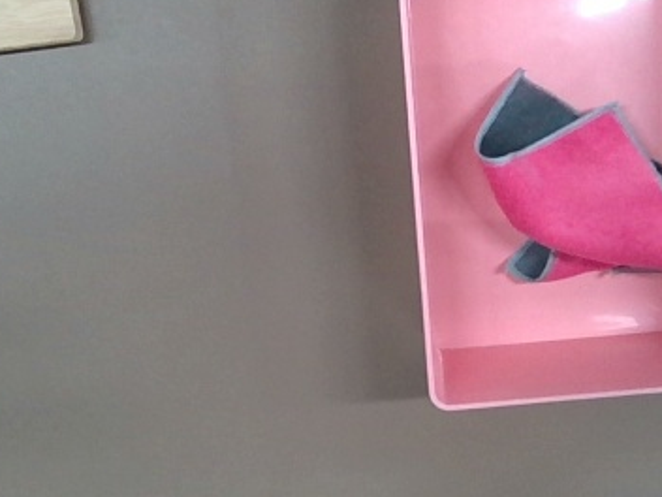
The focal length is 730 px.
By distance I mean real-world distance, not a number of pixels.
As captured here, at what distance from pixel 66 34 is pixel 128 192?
12.8 centimetres

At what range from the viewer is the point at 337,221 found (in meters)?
0.597

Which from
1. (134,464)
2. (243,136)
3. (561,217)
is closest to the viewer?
(561,217)

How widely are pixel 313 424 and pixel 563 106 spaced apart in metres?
0.337

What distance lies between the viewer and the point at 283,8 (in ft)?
1.857

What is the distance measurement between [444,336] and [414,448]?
107 millimetres

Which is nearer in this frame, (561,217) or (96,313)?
(561,217)

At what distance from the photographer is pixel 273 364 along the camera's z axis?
62.4 centimetres

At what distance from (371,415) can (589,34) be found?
0.360 meters

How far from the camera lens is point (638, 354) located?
560 mm

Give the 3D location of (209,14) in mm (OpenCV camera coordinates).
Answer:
(-93, -181, 570)

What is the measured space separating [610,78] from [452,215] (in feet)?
0.540

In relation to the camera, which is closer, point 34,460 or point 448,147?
point 448,147

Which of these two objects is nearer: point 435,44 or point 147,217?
point 435,44

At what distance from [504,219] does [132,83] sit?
0.317 meters

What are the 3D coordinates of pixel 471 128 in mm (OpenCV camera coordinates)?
(112, -95, 579)

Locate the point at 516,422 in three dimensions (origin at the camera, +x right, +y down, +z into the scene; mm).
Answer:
(162, 152, 624)

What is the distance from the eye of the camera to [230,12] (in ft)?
1.865

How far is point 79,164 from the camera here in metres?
0.598

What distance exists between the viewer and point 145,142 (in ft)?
1.942

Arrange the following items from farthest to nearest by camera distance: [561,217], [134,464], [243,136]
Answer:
[134,464]
[243,136]
[561,217]

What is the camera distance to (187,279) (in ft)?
2.011

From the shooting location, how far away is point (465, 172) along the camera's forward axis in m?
0.586
